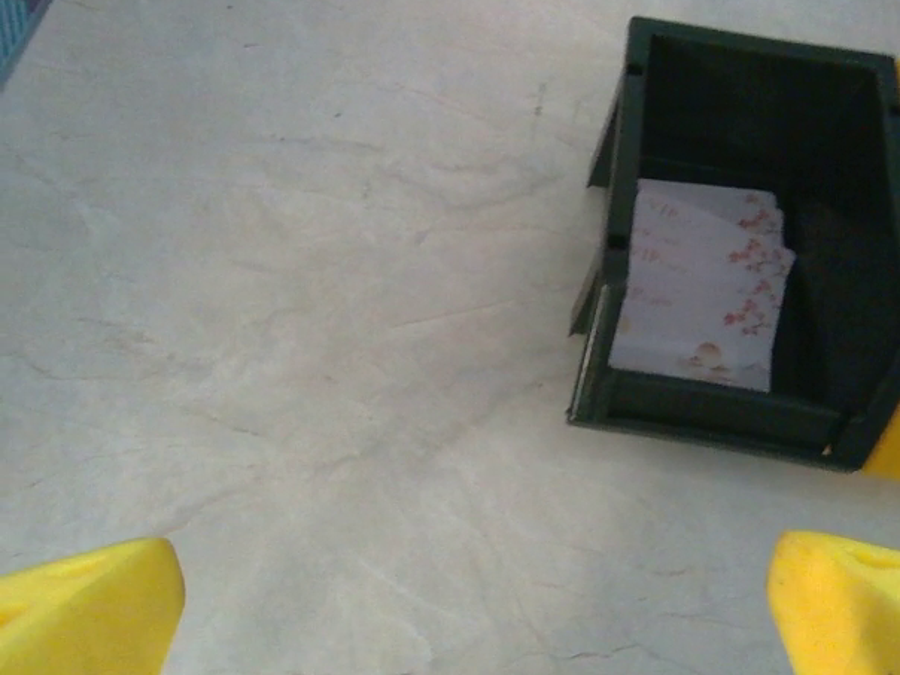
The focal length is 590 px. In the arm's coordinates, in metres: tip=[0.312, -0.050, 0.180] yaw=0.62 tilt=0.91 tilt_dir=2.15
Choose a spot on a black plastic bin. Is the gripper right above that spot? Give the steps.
Black plastic bin: pixel (799, 121)
Spot straight below the gripper: (449, 605)
Offset right in the picture ≈ 0.163 m
Offset up in the picture ≈ 0.206 m
Picture right, in the arm's axes = (cos(yaw), sin(yaw)) = (cos(0.62), sin(0.62)) = (0.814, 0.581)
Picture up, in the arm's axes = (-sin(yaw), cos(yaw)) = (-0.581, 0.814)
Move = offset right × picture right + offset up × picture up = 0.163 × (0.814, 0.581) + 0.206 × (-0.581, 0.814) = (0.013, 0.262) m
New position = tip + move = (0.312, -0.050) + (0.013, 0.262) = (0.325, 0.212) m
Distance to move = √(0.013² + 0.262²) = 0.262 m
Lined up (within 0.02 m)? 0.262 ≥ 0.02, so no
